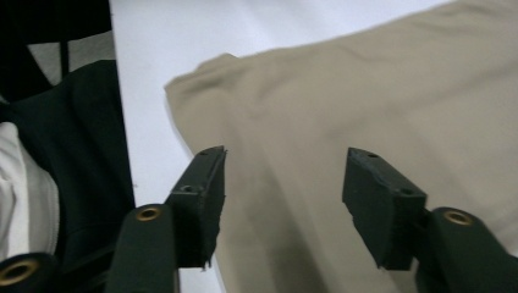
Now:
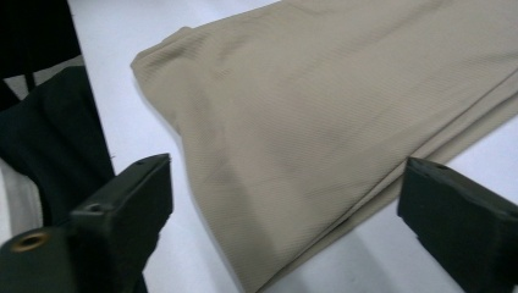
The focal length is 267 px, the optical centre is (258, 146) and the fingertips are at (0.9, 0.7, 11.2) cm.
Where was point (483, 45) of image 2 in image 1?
out of view
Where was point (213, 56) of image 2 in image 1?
[252, 93]
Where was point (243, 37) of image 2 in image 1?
[287, 76]
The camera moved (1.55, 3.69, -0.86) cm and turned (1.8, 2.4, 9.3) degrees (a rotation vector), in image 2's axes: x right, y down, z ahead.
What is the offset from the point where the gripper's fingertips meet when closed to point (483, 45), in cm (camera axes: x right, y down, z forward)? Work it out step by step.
Match in image 1: out of view, so can't triangulate
Estimated depth: about 16.6 cm
Right of the camera = (x - centre x) * depth / focal length = (483 - 258) * 16.6 / 267 = 14.0 cm
Down from the camera = (y - centre y) * depth / focal length = (45 - 146) * 16.6 / 267 = -6.3 cm
Offset = (right, down, depth) - fingertips = (14.0, -6.3, 16.6) - (0.9, 0.7, 11.2) = (13.1, -7.0, 5.4) cm
If I closed now, would that point be between the fingertips? no
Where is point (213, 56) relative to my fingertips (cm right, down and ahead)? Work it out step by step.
Match in image 1: (252, 93)
Lens distortion: small
Corrected for the turn = (252, 93) rotated by (-1.8, -2.4, -9.3) degrees = (233, 104)
Parallax in y = 104 - 56 = 48 px
Pixels from centre = 104 - 146 = -42 px
Depth = (focal length * move down - pixels from centre * move ahead) / parallax = (267 * 3.69 - (-42) * (-0.86)) / 48 = (985.23 - 36.12) / 48 = 949.11 / 48 = 19.8 cm
Right of the camera = (x - centre x) * depth / focal length = (213 - 258) * 19.8 / 267 = -3.3 cm
Down from the camera = (y - centre y) * depth / focal length = (56 - 146) * 19.8 / 267 = -6.7 cm
Offset = (right, down, depth) - fingertips = (-3.3, -6.7, 19.8) - (0.9, 0.7, 11.2) = (-4.2, -7.4, 8.6) cm
If I closed now, would that point be between the fingertips? no
